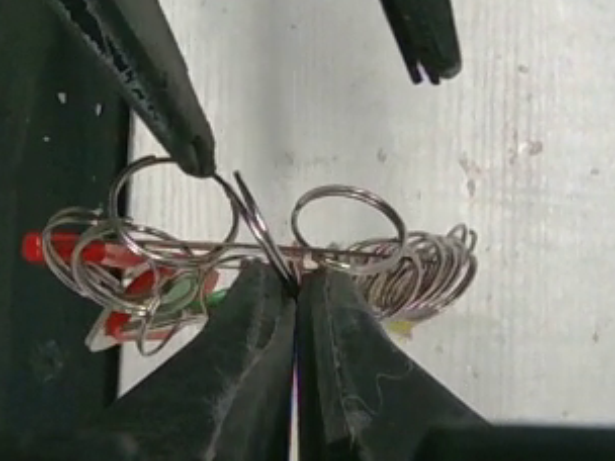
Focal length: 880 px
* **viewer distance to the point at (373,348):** 10.3 cm.
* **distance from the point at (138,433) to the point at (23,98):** 28.2 cm.
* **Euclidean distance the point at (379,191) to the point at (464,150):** 3.5 cm.
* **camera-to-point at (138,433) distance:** 7.7 cm.
